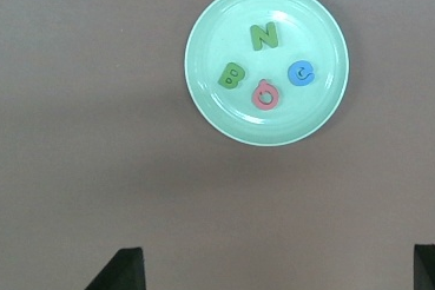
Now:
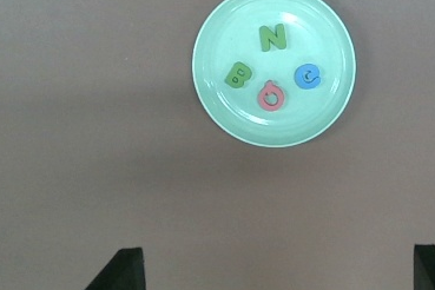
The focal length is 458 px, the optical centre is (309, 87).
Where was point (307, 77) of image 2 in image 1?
[300, 74]
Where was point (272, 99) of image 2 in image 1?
[267, 98]
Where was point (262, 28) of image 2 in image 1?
[253, 28]
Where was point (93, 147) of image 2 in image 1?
[90, 156]
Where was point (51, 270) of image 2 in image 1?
[54, 280]
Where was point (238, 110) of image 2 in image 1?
[233, 110]
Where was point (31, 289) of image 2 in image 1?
out of view
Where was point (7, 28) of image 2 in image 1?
out of view
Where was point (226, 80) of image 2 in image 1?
[220, 81]
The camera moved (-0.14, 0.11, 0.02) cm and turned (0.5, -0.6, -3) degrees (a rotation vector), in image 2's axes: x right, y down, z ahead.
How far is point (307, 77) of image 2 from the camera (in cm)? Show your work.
In image 1: (300, 74)
Lens distortion: small
Corrected for the turn = (300, 74) rotated by (-0.5, 0.6, 3) degrees = (305, 78)
Parallax in x = 305 − 307 = -2 px, too small to triangulate
Depth ≈ 57.0 cm
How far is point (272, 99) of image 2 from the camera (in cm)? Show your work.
In image 1: (267, 98)
Lens distortion: small
Corrected for the turn = (267, 98) rotated by (-0.5, 0.6, 3) degrees = (271, 100)
Parallax in x = 271 − 272 = -1 px, too small to triangulate
Depth ≈ 57.6 cm
